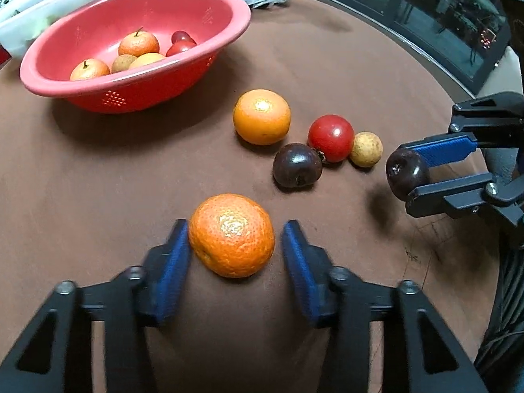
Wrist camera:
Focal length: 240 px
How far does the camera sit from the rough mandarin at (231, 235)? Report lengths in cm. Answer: I'd estimate 9.6 centimetres.
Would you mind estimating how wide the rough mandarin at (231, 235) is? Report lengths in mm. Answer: Best guess: 38 millimetres.
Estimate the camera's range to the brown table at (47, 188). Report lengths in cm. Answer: 13.2 centimetres, roughly.
